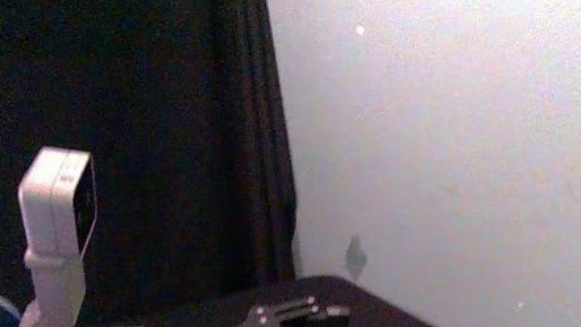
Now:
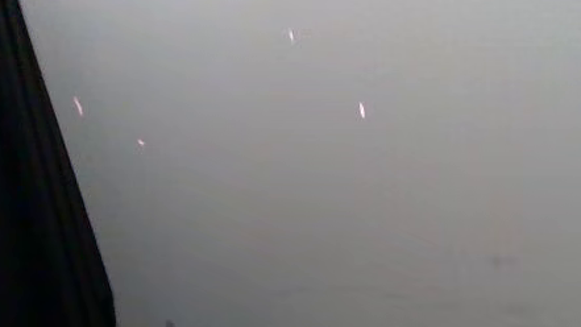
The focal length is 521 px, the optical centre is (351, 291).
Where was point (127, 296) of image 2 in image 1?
[311, 204]
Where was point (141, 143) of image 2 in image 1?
[359, 31]
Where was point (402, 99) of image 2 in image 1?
out of view
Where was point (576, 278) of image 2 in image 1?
out of view
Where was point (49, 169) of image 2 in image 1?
[253, 60]
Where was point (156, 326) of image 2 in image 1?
[338, 240]
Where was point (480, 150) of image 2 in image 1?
out of view
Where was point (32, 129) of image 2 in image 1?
[241, 15]
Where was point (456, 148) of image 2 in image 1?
out of view
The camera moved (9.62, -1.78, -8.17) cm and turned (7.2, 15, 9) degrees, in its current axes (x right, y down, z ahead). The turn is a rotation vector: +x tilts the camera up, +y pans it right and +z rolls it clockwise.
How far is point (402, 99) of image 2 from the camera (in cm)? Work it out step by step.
Same point in image 1: out of view, so can't triangulate
Estimated depth ~ 45.4 cm
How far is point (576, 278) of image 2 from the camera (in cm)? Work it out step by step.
Same point in image 1: out of view, so can't triangulate
Estimated depth ~ 39.8 cm
